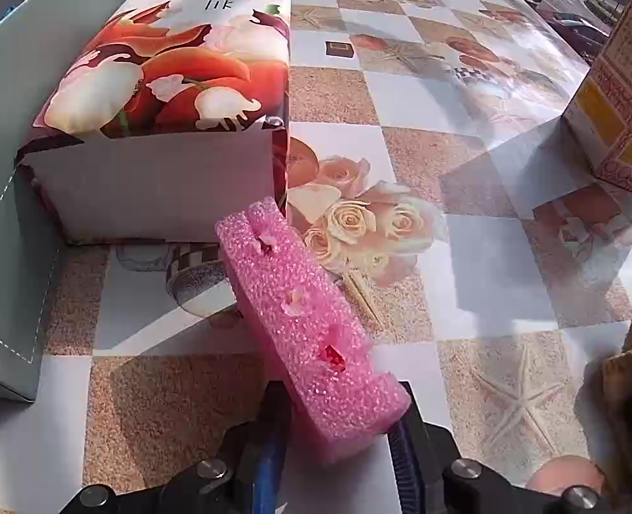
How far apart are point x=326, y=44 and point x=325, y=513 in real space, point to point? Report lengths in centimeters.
28.9
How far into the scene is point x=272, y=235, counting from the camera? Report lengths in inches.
4.3
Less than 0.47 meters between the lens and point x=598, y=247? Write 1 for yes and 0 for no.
1
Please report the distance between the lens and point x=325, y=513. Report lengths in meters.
0.105
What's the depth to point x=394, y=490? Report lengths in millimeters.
111
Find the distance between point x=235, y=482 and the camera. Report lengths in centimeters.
7.3
